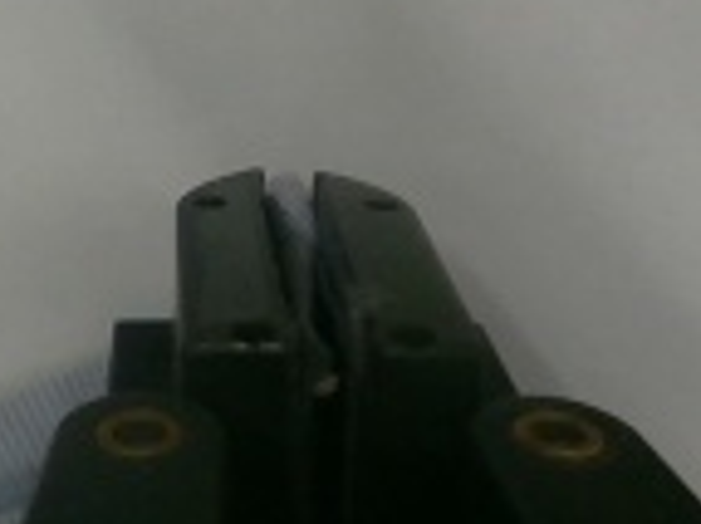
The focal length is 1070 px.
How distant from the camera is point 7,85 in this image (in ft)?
0.42

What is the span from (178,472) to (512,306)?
0.08 meters

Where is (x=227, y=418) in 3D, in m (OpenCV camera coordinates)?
(-0.009, 0.012, 0.080)

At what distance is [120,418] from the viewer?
0.241 feet

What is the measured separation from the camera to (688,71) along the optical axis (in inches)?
6.05

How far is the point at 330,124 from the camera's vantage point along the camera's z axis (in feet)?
0.46

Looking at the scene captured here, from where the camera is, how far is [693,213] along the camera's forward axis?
0.487 feet

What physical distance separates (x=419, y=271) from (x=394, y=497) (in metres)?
0.02

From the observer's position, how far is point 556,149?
0.479 feet

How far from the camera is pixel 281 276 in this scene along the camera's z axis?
0.302 feet

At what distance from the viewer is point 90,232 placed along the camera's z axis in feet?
0.42

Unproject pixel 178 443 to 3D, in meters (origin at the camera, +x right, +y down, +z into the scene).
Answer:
(-0.012, 0.012, 0.072)

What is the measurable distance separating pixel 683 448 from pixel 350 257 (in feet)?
0.22

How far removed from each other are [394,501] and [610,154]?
0.264ft

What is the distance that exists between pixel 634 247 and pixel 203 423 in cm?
8.6

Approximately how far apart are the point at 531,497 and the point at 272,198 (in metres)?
0.05

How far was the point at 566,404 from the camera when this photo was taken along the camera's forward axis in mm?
79

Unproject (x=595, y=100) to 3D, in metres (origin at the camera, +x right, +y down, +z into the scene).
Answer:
(0.032, -0.022, 0.149)
